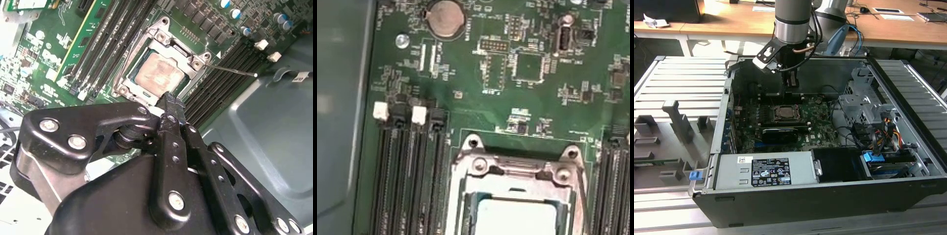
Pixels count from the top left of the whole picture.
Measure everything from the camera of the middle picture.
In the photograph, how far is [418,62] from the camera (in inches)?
9.06

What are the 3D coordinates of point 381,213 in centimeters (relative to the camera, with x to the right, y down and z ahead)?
(-5.1, 5.4, 22.8)

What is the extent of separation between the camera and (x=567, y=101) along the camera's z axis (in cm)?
22.6

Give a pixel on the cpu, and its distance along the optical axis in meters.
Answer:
[515,234], 0.218 meters

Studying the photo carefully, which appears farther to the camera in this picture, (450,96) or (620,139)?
(450,96)

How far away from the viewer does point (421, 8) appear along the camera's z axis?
0.229 metres

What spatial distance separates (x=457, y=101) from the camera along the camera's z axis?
0.229 m

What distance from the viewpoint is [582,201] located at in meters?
0.213

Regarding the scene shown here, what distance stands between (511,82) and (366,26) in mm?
85

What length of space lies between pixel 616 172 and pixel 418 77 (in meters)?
0.123

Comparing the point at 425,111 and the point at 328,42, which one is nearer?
the point at 328,42

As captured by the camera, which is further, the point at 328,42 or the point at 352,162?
the point at 352,162

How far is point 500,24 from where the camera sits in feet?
0.747

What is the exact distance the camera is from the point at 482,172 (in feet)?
0.728

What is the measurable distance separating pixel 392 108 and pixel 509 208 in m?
0.084

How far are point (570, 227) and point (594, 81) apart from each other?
8.3 cm

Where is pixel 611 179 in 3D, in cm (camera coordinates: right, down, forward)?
(7.7, 3.5, 22.3)

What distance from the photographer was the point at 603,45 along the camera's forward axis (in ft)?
0.737
